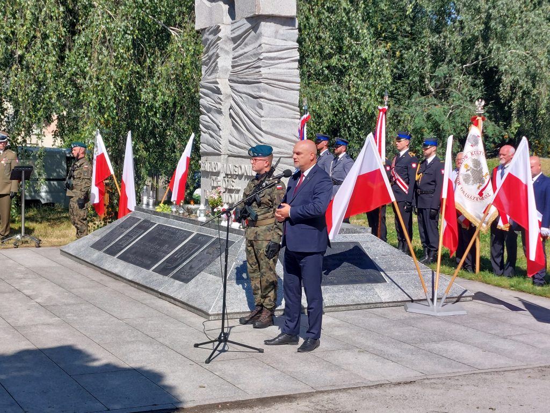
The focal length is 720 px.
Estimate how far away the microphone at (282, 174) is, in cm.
620.7
